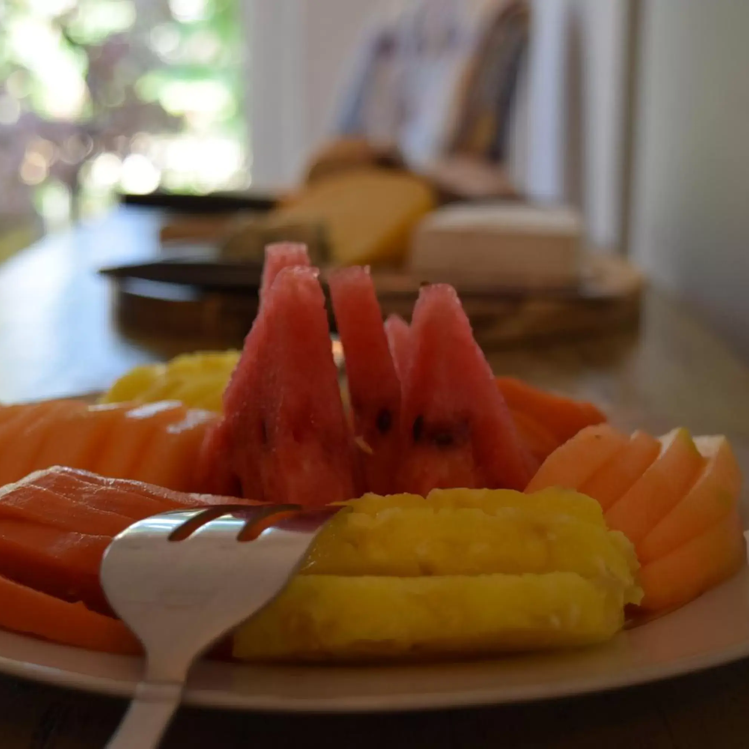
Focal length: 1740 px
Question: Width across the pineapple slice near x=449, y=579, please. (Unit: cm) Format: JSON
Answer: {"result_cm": 3.4}

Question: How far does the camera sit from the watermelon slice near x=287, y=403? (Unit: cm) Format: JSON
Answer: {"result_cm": 43.4}

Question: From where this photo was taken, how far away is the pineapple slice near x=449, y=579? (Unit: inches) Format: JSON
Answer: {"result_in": 14.1}

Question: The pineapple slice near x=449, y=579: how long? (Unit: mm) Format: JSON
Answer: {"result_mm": 84}

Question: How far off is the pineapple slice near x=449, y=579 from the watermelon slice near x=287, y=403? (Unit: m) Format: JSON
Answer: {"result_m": 0.089}

